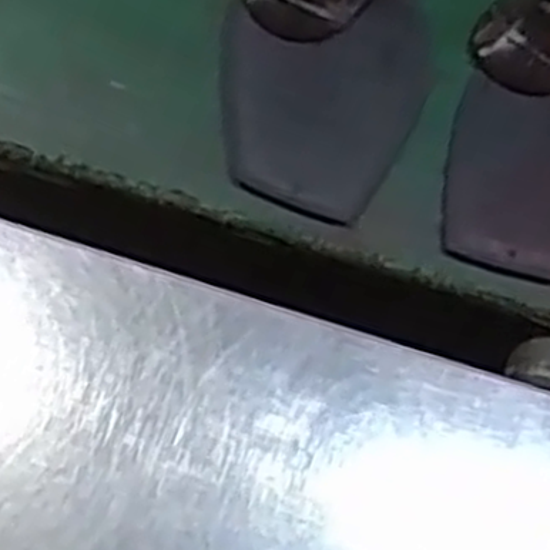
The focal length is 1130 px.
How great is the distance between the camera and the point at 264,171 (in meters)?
0.471

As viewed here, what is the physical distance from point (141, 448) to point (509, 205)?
184 millimetres

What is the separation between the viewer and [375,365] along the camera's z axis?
42.6 centimetres

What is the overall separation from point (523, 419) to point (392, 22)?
0.613 feet

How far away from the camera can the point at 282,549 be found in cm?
39.1

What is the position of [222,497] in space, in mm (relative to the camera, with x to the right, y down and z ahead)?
(-19, 79, 397)

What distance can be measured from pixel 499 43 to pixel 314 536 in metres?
0.234

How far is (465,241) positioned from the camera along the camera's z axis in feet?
1.530

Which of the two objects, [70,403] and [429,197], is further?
[429,197]

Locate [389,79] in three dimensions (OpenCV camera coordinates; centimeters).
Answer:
(4.8, -8.3, 49.1)

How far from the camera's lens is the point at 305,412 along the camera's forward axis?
0.414 meters

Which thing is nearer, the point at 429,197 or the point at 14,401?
the point at 14,401

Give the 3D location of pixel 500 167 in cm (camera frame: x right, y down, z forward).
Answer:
(9.3, -4.4, 48.2)

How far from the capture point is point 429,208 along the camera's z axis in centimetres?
46.9

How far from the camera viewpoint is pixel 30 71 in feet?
1.595

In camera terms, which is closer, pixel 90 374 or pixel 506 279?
pixel 90 374

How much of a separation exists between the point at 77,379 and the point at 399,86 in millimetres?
189

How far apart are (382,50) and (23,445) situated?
0.753 feet

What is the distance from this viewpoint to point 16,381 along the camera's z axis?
16.17 inches

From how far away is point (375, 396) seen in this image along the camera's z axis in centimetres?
42.0
